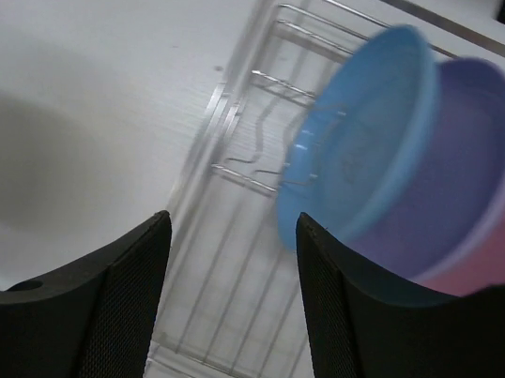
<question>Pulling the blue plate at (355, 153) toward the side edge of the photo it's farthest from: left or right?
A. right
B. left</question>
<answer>B</answer>
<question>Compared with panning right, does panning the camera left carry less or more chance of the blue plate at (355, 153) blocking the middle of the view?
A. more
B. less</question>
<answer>B</answer>
